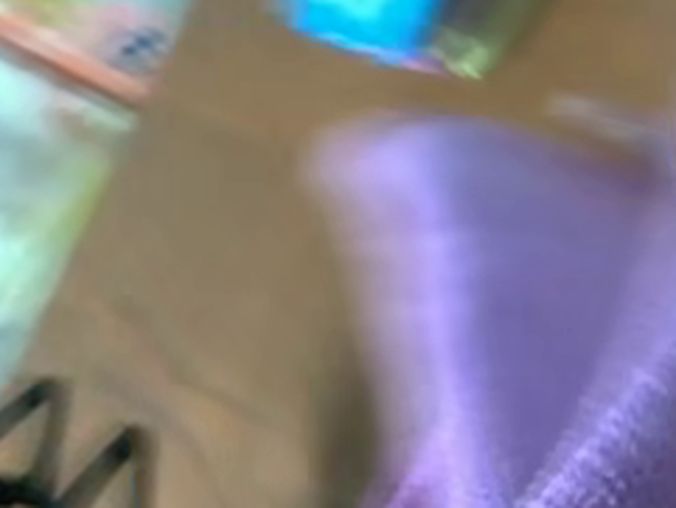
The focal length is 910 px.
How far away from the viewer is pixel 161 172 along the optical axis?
0.89 meters

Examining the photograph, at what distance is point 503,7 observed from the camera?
0.58m

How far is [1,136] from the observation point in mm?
1194

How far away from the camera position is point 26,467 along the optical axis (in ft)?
1.72

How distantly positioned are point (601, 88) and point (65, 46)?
840 mm

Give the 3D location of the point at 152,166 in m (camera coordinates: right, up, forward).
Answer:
(-0.168, 0.079, 0.907)

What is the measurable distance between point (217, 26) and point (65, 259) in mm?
287

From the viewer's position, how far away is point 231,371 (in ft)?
2.30

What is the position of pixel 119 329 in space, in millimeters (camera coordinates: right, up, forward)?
(-191, -70, 852)

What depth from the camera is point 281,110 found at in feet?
2.51

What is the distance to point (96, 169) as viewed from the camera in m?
1.26

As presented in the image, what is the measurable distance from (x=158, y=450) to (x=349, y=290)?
229 millimetres

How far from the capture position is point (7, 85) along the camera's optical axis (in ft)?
3.86

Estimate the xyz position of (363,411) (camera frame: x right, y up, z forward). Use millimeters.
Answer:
(18, -100, 575)

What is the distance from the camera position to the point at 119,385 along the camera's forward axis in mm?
819

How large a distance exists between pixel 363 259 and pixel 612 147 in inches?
7.76
